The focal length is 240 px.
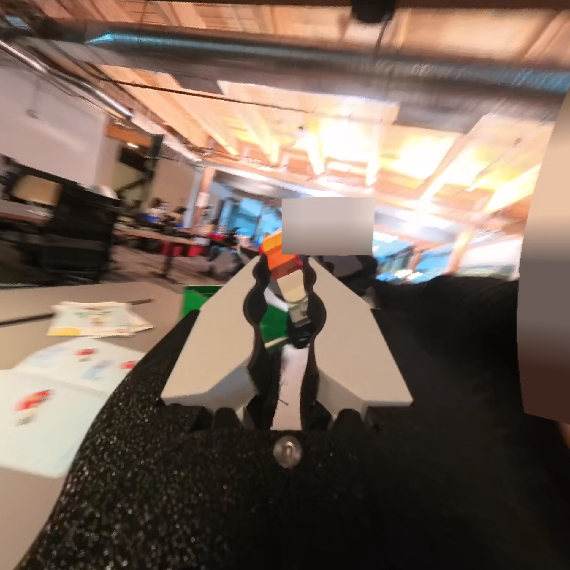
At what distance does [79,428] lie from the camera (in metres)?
0.285

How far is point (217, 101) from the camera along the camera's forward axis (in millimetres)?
4544

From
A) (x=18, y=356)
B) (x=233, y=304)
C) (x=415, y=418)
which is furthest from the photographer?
(x=18, y=356)

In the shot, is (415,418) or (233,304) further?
(233,304)

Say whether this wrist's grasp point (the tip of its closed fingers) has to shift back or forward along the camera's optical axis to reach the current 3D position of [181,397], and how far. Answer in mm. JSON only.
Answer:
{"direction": "back", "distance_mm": 89}

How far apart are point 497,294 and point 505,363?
0.081 m

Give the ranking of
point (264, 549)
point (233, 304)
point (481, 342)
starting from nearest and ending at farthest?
1. point (264, 549)
2. point (233, 304)
3. point (481, 342)

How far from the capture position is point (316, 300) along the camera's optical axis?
0.100 m

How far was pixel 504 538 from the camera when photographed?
0.134 feet

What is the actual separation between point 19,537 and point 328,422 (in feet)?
0.910

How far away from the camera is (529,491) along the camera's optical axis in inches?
7.22

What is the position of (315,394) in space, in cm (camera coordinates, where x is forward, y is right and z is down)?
(7.6, 1.0, 3.5)

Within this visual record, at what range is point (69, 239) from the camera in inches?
71.94

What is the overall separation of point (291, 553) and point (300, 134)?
5.074 m

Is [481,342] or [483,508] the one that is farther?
[481,342]

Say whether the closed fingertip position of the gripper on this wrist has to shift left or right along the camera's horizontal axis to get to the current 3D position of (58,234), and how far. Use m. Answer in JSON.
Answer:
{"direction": "left", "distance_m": 1.661}

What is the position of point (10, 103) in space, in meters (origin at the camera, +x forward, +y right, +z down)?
(4.542, -5.212, -3.442)

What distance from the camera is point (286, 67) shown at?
2203 mm

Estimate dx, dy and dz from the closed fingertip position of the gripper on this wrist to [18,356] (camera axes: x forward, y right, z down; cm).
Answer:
(22.3, -41.8, 12.8)

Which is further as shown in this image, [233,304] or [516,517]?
[233,304]

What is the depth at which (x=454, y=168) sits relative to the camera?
12.759ft

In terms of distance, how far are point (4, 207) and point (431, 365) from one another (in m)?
2.949

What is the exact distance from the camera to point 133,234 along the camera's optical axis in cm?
261.1

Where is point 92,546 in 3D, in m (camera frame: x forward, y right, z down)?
(0.038, -0.031, 0.042)

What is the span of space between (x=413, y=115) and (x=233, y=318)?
2.983 meters

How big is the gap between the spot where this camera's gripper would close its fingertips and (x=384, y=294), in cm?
27.8

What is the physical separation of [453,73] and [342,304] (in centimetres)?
266.2
